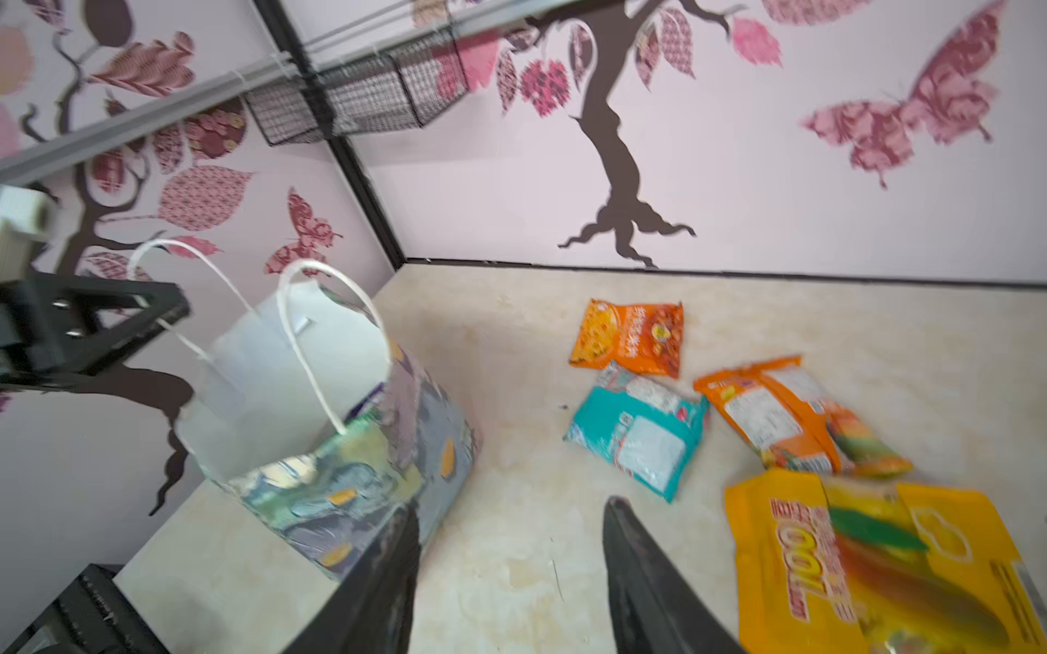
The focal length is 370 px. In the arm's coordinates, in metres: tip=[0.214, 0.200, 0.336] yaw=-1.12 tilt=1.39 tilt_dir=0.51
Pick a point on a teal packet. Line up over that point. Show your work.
Teal packet: at (638, 425)
Where the gripper would land: below the image
Error right in the image ≈ 0.072 m
Error up in the image ≈ 0.213 m
Image right, in the arm's axes = (cos(yaw), sin(yaw)) = (cos(-1.12), sin(-1.12)) = (0.436, -0.900)
Image up, in the arm's axes = (-sin(yaw), cos(yaw)) = (0.900, 0.436)
Move = error right * image right + error up * image up = 0.072 * (0.436, -0.900) + 0.213 * (0.900, 0.436) = (0.223, 0.028) m
New position = tip + move = (0.214, 0.200) + (0.223, 0.028) = (0.437, 0.228) m
Distance to move = sqrt(0.223^2 + 0.028^2) = 0.225 m
Lined up already (within 0.02 m)? 0.225 >= 0.02, so no
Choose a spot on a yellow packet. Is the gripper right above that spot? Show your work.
Yellow packet: at (881, 568)
Where the gripper would land: below the image
Error right in the image ≈ 0.203 m
Error up in the image ≈ 0.057 m
Image right, in the arm's axes = (cos(yaw), sin(yaw)) = (cos(-1.12), sin(-1.12)) = (0.436, -0.900)
Image up, in the arm's axes = (-sin(yaw), cos(yaw)) = (0.900, 0.436)
Move = error right * image right + error up * image up = 0.203 * (0.436, -0.900) + 0.057 * (0.900, 0.436) = (0.140, -0.158) m
New position = tip + move = (0.214, 0.200) + (0.140, -0.158) = (0.354, 0.042) m
Distance to move = sqrt(0.140^2 + (-0.158)^2) = 0.211 m
Lined up (within 0.02 m)? 0.211 >= 0.02, so no
